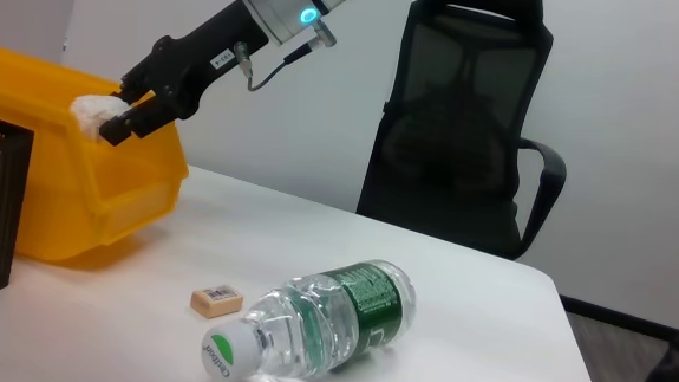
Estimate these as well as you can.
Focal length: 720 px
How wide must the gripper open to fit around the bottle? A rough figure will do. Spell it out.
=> six centimetres
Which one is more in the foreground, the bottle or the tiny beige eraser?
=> the bottle
